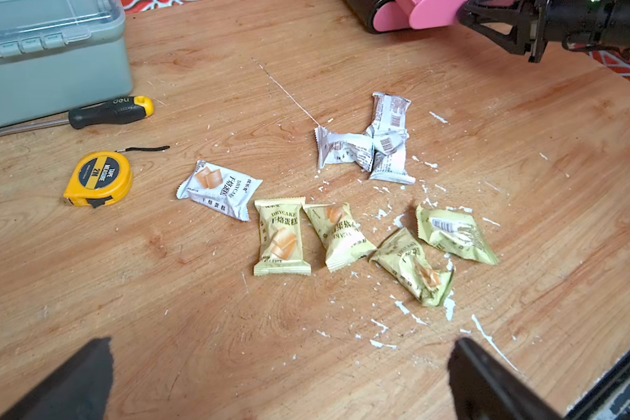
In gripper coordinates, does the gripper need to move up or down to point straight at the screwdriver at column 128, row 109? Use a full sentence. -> For pointing at the screwdriver at column 128, row 109, the required vertical shift in the end effector's frame is down.
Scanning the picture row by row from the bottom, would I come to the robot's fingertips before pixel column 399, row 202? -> Yes.
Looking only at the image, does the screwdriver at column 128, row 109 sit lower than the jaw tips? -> No.
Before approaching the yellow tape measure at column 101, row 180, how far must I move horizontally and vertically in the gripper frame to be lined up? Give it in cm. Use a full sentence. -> Aligning the claw with the yellow tape measure at column 101, row 180 in gripper coordinates takes 18.2 centimeters to the left and 8.9 centimeters down.
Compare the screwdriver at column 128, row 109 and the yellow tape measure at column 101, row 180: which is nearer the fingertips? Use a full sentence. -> Between the screwdriver at column 128, row 109 and the yellow tape measure at column 101, row 180, the end effector is closest to the yellow tape measure.
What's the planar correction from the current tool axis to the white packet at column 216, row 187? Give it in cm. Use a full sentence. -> To center the white packet at column 216, row 187 on the tool axis, the gripper moves 6.4 centimeters to the left and 10.0 centimeters down.
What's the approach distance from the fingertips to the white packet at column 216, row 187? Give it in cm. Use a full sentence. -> Only counting the approach direction, the white packet at column 216, row 187 is forward of the fingertip plane by 25.1 centimeters.
